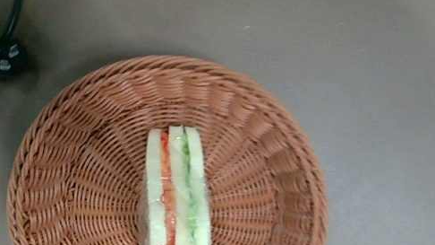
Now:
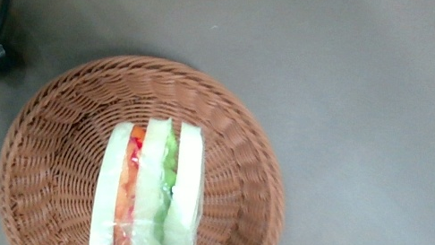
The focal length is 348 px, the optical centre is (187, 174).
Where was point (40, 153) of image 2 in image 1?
[56, 164]
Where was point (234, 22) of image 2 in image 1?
[267, 23]
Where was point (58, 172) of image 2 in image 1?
[74, 185]
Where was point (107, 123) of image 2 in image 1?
[130, 130]
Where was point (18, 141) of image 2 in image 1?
[33, 150]
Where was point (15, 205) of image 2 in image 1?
[27, 222]
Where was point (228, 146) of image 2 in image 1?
[262, 155]
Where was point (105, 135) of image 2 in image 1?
[128, 144]
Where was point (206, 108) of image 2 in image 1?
[241, 112]
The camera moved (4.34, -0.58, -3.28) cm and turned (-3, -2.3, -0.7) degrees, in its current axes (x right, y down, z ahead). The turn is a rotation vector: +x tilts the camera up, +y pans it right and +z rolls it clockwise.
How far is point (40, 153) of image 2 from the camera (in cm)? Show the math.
Match in image 1: (56, 164)
Lens distortion: small
Corrected for the turn = (56, 164) rotated by (3, 2.3, 0.7) degrees = (72, 144)
Disparity in x = 72 - 40 = 32 px
Pixels from centre = 72 - 187 = -115 px
Depth = (focal length * move right - pixels from centre * move ahead) / disparity = (348 * 4.34 - (-115) * (-3.28)) / 32 = (1510.32 - 377.2) / 32 = 1133.12 / 32 = 35.4 cm
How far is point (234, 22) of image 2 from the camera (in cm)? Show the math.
Match in image 1: (267, 23)
Lens distortion: small
Corrected for the turn = (267, 23) rotated by (3, 2.3, 0.7) degrees = (286, 0)
Disparity in x = 286 - 234 = 52 px
Pixels from centre = 286 - 187 = 99 px
Depth = (focal length * move right - pixels from centre * move ahead) / disparity = (348 * 4.34 - 99 * (-3.28)) / 52 = (1510.32 - (-324.72)) / 52 = 1835.04 / 52 = 35.3 cm
